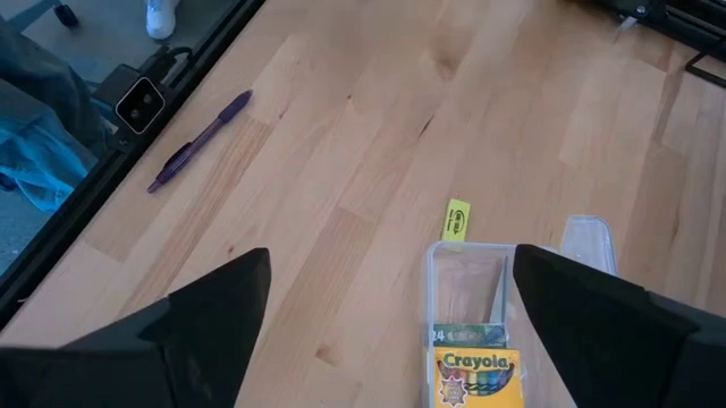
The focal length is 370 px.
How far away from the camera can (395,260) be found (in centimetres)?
34.9

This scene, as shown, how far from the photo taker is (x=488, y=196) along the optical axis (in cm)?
37.9

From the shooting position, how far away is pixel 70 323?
30.5 centimetres

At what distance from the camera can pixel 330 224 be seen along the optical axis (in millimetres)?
353

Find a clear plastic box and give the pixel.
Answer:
(465, 282)

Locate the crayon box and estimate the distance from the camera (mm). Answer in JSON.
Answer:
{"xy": [477, 374], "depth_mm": 290}

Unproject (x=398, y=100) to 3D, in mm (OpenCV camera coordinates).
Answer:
(45, -113, 403)

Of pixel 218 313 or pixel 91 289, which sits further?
pixel 91 289

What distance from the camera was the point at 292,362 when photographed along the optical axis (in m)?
0.31

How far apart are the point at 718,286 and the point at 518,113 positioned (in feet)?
0.88

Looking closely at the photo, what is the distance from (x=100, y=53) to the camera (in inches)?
46.17

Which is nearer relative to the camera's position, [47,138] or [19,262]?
[19,262]

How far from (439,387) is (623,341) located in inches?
9.91

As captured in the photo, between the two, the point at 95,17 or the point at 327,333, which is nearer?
the point at 327,333

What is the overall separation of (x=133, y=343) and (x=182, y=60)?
396 millimetres

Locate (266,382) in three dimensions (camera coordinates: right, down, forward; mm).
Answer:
(-76, 150, 306)

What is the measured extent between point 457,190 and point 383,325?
0.15 metres

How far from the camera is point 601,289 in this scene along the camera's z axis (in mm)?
72

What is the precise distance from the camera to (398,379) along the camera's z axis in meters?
0.32
